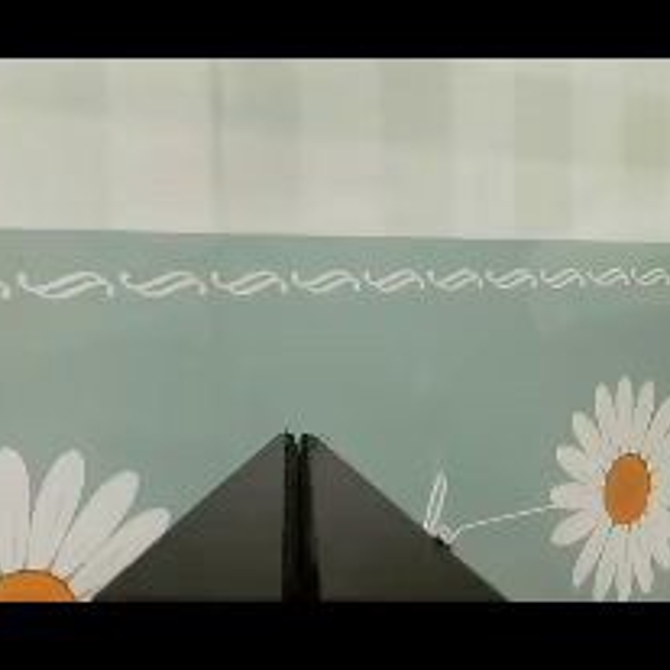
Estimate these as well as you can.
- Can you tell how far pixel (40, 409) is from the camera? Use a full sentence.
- Looking through the camera, pixel (40, 409) is about 26.2cm away.
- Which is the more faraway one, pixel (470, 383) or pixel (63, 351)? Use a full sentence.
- Ranking pixel (470, 383) and pixel (63, 351) by depth, the farther comes out as pixel (470, 383).
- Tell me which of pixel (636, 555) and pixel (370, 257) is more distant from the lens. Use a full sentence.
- Measured from the camera, the farther of pixel (636, 555) and pixel (370, 257) is pixel (636, 555).
